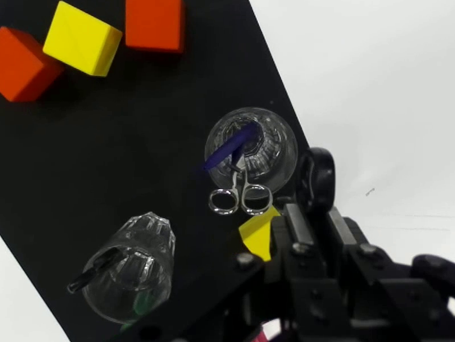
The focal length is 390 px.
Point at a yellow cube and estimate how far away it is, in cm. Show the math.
Pixel: (83, 40)
Edges: (69, 65), (93, 16)
Apparent size = sqrt((93 - 69)^2 + (65 - 16)^2) = 55 px
True size: about 5.0 cm
Distance = focal length * true size / apparent size = 390 * 5.0 / 55 = 35.5 cm
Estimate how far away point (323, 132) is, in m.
0.44
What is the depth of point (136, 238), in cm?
36.9
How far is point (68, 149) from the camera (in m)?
0.44
